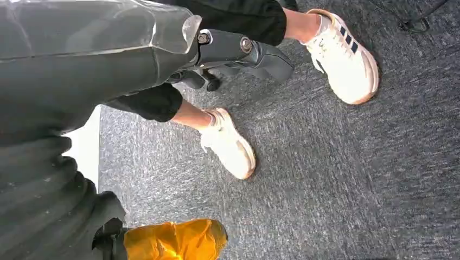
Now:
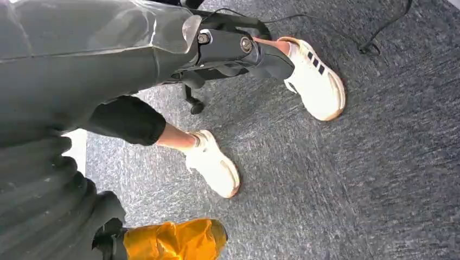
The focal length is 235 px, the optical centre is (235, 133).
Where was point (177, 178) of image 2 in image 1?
[190, 156]
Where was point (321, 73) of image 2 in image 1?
[354, 51]
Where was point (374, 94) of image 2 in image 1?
[412, 77]
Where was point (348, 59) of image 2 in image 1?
[385, 36]
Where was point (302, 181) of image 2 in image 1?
[323, 167]
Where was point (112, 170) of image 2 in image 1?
[125, 144]
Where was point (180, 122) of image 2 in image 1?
[195, 99]
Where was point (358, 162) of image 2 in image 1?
[387, 150]
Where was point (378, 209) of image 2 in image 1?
[405, 202]
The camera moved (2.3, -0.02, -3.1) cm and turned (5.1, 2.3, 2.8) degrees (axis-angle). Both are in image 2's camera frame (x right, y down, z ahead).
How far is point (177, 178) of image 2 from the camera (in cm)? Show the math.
Same point in image 1: (190, 156)
Lens distortion: small
With the camera's turn undone = (190, 156) rotated by (-5.1, -2.3, -2.8) degrees = (181, 180)
Parallax in x = 181 - 177 = 4 px, too small to triangulate
Depth: about 85.4 cm
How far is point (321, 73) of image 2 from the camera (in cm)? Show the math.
Same point in image 1: (354, 51)
Lens distortion: small
With the camera's turn undone = (354, 51) rotated by (-5.1, -2.3, -2.8) degrees = (336, 70)
Parallax in x = 336 - 321 = 15 px
Pixels from centre = 336 - 235 = 101 px
Depth = (focal length * move right - pixels from centre * move ahead) / parallax = (235 * 2.3 - 101 * (-3.1)) / 15 = (540.5 - (-313.1)) / 15 = 853.6 / 15 = 56.9 cm
